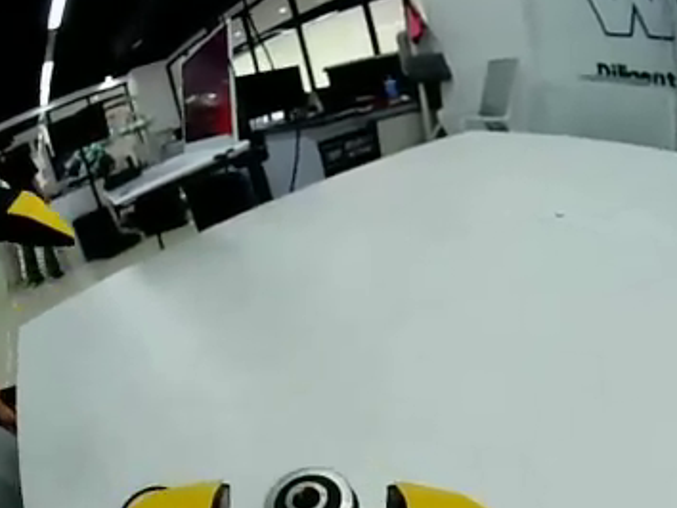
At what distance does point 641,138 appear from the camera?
816 millimetres

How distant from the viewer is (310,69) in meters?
3.796

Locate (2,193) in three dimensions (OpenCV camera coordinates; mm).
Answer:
(-196, -41, 176)

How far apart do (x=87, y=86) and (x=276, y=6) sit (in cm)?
281.9

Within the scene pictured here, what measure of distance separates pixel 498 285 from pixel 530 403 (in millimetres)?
141

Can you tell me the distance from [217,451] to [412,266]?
0.252 m

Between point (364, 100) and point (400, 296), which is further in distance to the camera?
point (364, 100)

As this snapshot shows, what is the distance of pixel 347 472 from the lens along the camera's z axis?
18.8cm

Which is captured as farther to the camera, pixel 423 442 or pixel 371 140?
pixel 371 140

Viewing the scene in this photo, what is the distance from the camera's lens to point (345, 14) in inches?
128.88

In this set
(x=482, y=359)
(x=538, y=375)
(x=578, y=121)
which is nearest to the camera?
(x=538, y=375)

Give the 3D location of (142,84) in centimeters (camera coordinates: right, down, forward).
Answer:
(-256.1, -233.0, 462.7)

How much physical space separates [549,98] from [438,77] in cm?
123.3

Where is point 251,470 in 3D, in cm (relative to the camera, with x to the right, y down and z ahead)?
(-4.7, 12.0, 19.7)

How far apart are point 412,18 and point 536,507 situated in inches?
101.61

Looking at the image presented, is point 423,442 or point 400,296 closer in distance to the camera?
point 423,442

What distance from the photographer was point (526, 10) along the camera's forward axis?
5.784ft

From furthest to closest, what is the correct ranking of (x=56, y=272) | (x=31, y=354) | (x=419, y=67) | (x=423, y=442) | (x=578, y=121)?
(x=56, y=272) → (x=419, y=67) → (x=578, y=121) → (x=31, y=354) → (x=423, y=442)

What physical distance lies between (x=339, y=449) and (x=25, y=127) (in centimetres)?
583.1

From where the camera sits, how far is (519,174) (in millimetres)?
629

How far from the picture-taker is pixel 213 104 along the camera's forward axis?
732 millimetres

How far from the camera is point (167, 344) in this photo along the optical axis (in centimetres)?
33.5

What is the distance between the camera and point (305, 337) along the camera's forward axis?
1.021 feet
